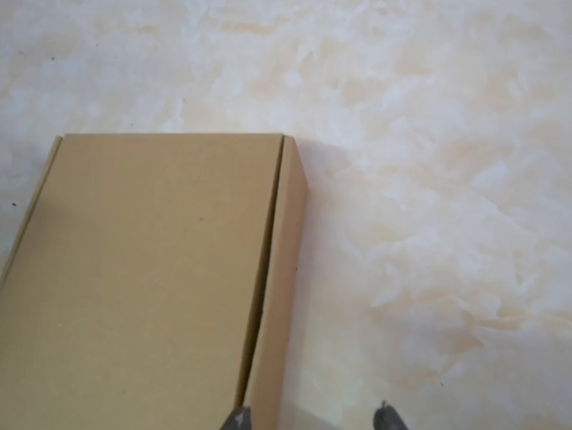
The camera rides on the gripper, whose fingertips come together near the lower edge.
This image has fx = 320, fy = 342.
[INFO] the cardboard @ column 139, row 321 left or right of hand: left
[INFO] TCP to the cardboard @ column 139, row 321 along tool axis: 0.055 m
